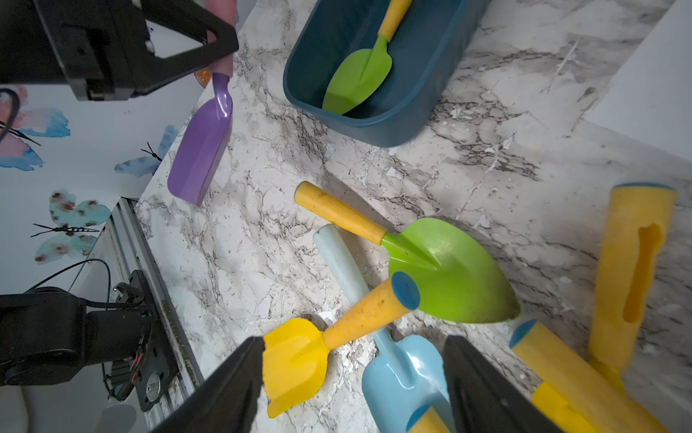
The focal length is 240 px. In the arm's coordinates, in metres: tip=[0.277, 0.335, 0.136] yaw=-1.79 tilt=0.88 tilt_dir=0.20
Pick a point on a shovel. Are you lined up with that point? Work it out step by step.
Shovel: pixel (467, 292)
Where the gripper would land if lowered straight down: (416, 326)
Gap right in the image ≈ 0.044 m
Gap up in the image ≈ 0.025 m
Image right, in the arm's axes = (cos(yaw), sin(yaw)) = (cos(-1.79), sin(-1.79)) = (-0.217, -0.976)
Image up, in the arm's axes = (-sin(yaw), cos(yaw)) = (0.976, -0.217)
Move = gap right × image right + gap up × image up = 0.044 × (-0.217, -0.976) + 0.025 × (0.976, -0.217) = (0.015, -0.048) m
Goal = tip + move = (0.277, 0.335) + (0.015, -0.048) = (0.292, 0.287) m
Distance to move = √(0.015² + (-0.048)²) = 0.050 m
Lined up (within 0.02 m)? 0.050 ≥ 0.02, so no
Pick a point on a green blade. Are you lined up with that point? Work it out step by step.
Green blade: pixel (363, 69)
Where the gripper would land if lowered straight down: (416, 326)
Gap right in the image ≈ -0.036 m
Gap up in the image ≈ 0.256 m
Image right, in the arm's axes = (cos(yaw), sin(yaw)) = (cos(-1.79), sin(-1.79)) = (-0.217, -0.976)
Image up, in the arm's axes = (-sin(yaw), cos(yaw)) = (0.976, -0.217)
Move = gap right × image right + gap up × image up = -0.036 × (-0.217, -0.976) + 0.256 × (0.976, -0.217) = (0.258, -0.020) m
Goal = tip + move = (0.277, 0.335) + (0.258, -0.020) = (0.535, 0.315) m
Distance to move = √(0.258² + (-0.020)²) = 0.259 m
Lined up (within 0.02 m)? 0.259 ≥ 0.02, so no
